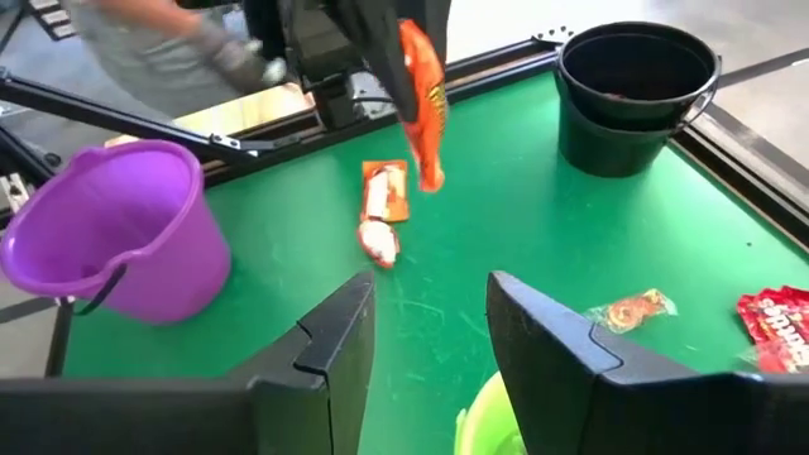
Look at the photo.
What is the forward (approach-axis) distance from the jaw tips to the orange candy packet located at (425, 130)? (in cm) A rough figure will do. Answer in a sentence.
The orange candy packet located at (425, 130) lies ahead of the gripper tips, along the gripper axis, by 11 cm.
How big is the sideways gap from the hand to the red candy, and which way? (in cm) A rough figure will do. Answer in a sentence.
The arm's lateral step to align the jaws with the red candy is 31 cm to the right.
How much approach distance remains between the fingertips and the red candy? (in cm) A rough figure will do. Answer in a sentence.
The along-axis distance from the fingertips to the red candy works out to 20 cm.
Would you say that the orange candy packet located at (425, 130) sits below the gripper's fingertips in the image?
No.
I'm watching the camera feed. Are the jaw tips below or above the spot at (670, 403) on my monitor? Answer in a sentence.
In the image, the jaw tips are above the spot at (670, 403).
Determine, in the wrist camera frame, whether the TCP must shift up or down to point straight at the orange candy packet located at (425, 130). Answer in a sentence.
Aiming the end effector at the orange candy packet located at (425, 130) requires, in the camera image, a move up.
